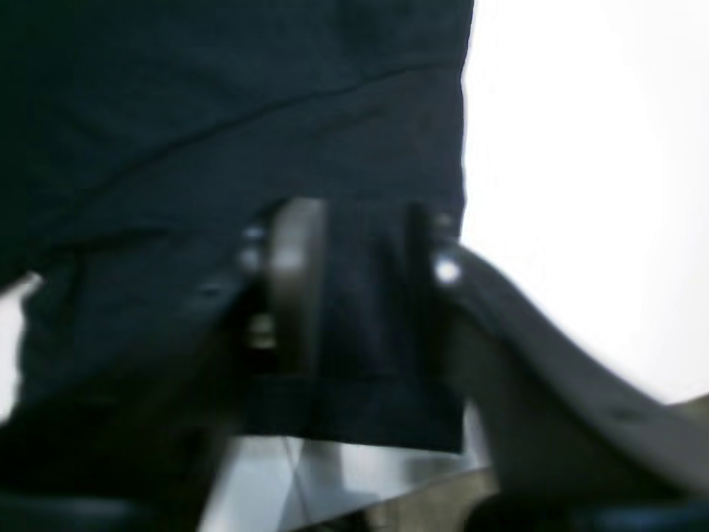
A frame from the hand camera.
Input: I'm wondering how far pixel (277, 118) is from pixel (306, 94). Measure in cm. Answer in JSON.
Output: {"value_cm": 1.7}
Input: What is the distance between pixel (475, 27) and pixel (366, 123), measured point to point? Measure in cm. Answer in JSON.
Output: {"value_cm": 7.6}
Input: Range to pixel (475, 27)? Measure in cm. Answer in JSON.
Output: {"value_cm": 19.1}
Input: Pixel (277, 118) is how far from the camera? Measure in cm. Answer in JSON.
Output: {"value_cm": 17.7}
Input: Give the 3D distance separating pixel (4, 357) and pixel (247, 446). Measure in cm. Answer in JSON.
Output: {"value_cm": 11.1}
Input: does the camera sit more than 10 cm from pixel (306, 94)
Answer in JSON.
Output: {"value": true}
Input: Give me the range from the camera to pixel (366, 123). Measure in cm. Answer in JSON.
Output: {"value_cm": 17.4}
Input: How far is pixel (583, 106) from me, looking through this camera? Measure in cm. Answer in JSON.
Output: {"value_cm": 18.2}
